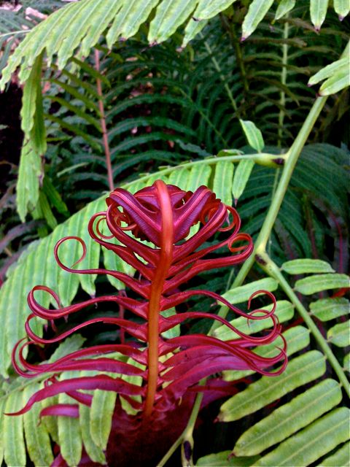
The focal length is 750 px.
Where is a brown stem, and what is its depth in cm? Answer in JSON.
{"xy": [103, 123], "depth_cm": 76.4}
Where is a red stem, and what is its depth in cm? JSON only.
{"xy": [157, 292], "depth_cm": 40.3}
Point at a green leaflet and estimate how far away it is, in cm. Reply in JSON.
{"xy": [289, 418], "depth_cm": 47.4}
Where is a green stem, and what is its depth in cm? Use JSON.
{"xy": [283, 82], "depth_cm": 80.2}
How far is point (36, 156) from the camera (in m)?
0.656
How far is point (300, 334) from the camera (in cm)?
50.8
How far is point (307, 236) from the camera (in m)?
0.646
